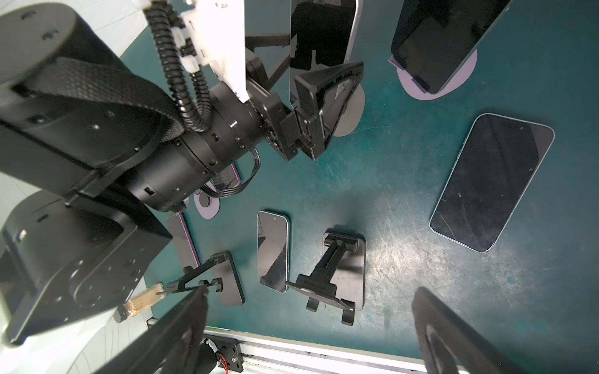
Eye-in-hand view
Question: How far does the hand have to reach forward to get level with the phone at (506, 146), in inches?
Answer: 6.7 inches

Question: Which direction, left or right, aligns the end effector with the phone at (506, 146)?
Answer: right

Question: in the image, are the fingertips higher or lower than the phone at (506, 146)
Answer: lower

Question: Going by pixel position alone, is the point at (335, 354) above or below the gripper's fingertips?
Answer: below

